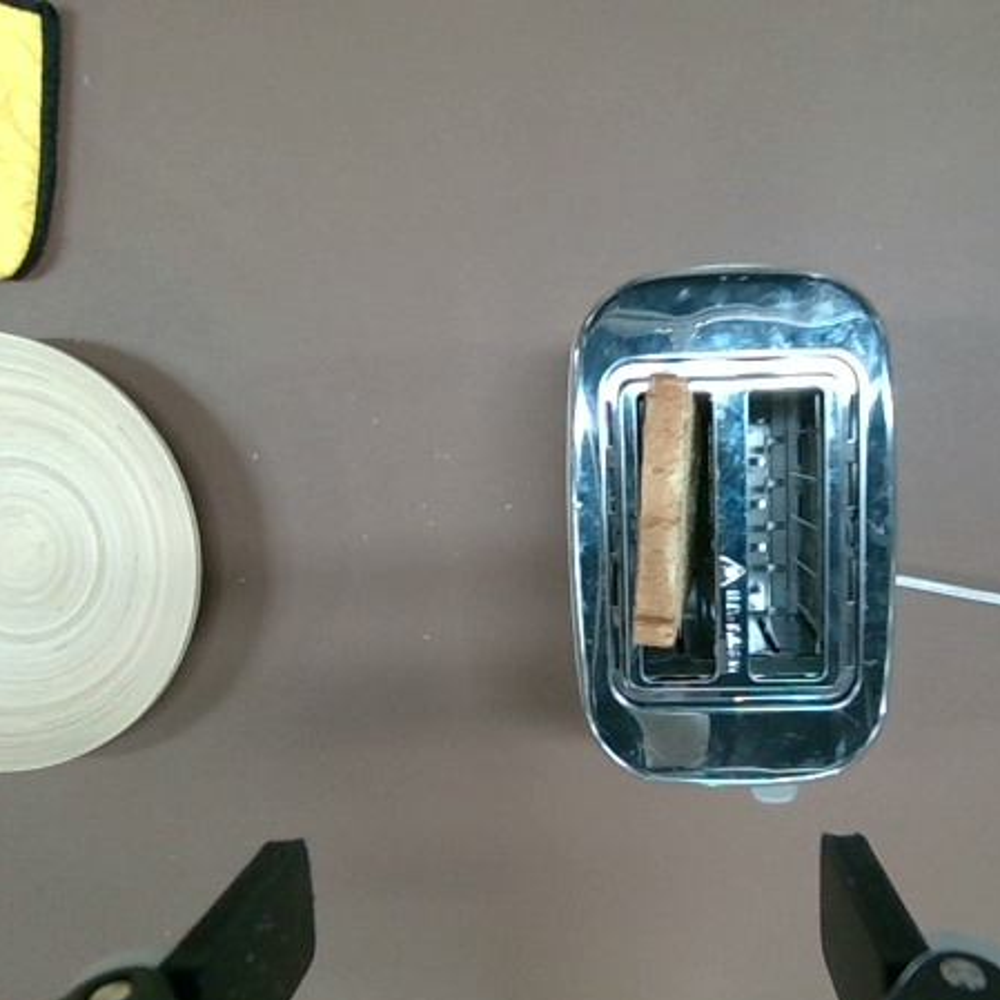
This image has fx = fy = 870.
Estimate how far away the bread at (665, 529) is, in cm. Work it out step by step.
True size ≈ 11.8 cm
Edge pixels: (660, 647), (673, 378)
Size in pixels = √((673 − 660)² + (647 − 378)²) = 269 px
Distance = focal length × true size / size in pixels = 870 × 11.8 / 269 = 38.2 cm
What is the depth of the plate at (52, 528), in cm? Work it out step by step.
True size ≈ 29.2 cm
Edge pixels: (53, 350), (53, 762)
Size in pixels = 762 − 350 = 412 px
Distance = focal length × true size / size in pixels = 870 × 29.2 / 412 = 61.7 cm
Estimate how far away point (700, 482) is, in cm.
42.7
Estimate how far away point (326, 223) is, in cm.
57.8
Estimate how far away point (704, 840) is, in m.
0.615
